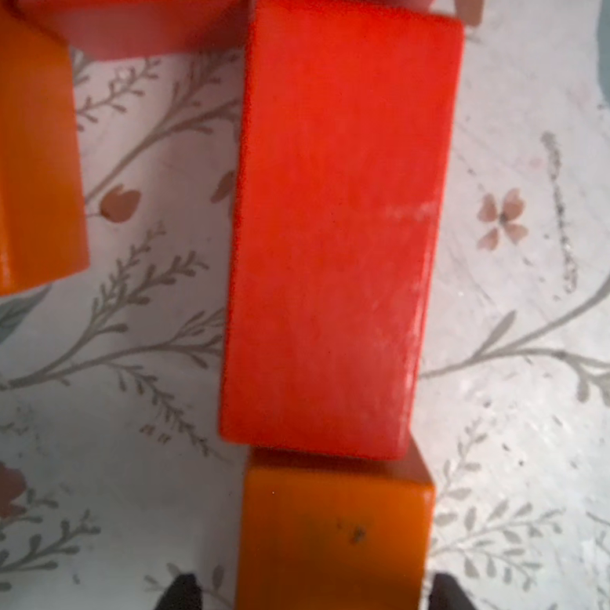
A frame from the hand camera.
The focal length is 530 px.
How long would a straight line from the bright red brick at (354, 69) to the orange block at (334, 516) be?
roughly 5.9 cm
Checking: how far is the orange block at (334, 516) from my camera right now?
roughly 7.8 cm
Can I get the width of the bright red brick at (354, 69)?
roughly 2.8 cm
